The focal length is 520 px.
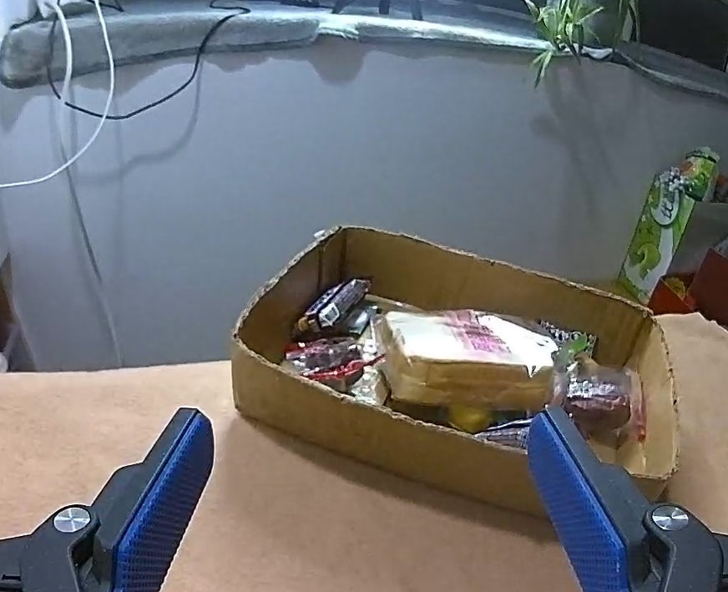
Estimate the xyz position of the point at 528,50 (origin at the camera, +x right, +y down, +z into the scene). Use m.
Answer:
(0.236, -0.352, 0.653)

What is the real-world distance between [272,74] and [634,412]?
555mm

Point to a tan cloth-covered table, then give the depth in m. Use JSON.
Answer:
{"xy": [46, 459], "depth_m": 0.254}

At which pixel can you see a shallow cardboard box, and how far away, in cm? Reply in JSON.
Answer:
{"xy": [296, 407], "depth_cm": 27.3}

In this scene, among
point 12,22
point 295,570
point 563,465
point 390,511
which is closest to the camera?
point 563,465

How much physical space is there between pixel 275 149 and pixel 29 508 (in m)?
0.541

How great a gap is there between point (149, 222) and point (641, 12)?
1698 mm

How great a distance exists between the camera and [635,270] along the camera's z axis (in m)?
0.918

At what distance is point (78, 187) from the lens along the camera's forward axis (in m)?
0.619

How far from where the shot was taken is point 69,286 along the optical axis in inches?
27.43

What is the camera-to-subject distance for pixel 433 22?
24.61 inches

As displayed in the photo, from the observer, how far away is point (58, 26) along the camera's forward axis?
0.490 m

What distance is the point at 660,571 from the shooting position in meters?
0.062

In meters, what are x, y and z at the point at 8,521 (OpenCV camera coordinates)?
(-0.197, 0.127, 0.215)

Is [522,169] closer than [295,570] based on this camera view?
No

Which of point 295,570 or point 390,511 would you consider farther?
point 390,511

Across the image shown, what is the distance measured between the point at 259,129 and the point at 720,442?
0.621m

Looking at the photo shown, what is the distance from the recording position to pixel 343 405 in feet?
0.828

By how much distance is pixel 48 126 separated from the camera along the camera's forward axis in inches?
21.93
